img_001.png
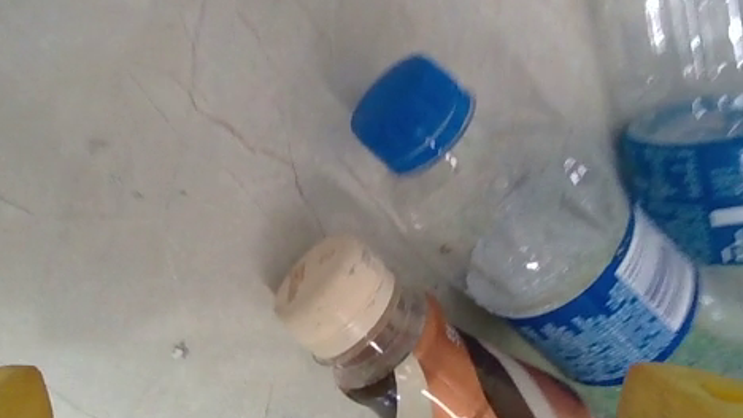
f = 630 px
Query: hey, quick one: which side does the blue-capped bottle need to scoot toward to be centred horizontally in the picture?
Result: left
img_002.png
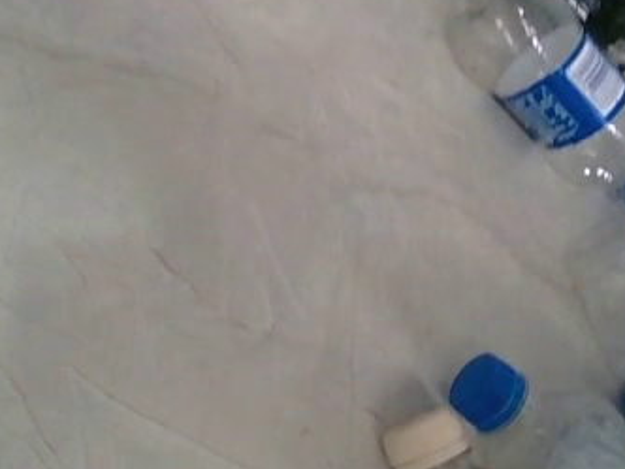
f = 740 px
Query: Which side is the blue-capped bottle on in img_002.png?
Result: right
